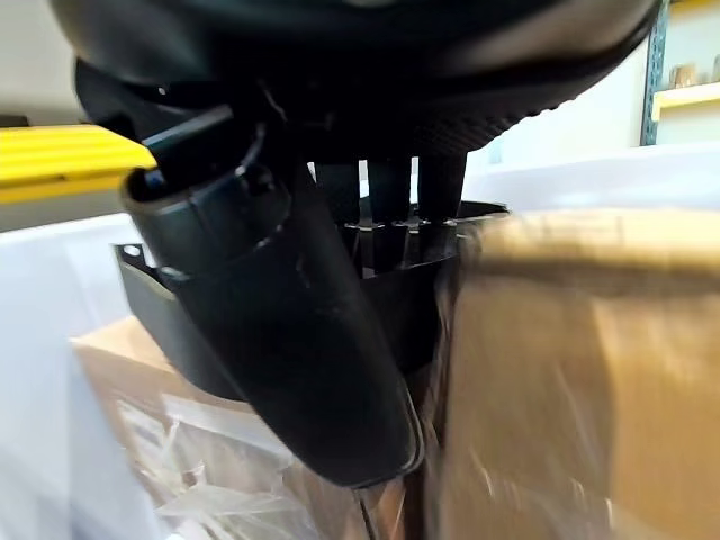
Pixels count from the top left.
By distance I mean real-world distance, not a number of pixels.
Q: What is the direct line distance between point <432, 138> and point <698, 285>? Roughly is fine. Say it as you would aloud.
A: two inches
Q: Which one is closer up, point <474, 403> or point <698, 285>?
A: point <698, 285>
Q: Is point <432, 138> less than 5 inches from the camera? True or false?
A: true
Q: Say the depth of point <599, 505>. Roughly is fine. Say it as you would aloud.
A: three inches
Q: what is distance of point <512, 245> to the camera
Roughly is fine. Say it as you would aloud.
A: three inches
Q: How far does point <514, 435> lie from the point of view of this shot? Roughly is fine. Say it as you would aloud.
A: three inches
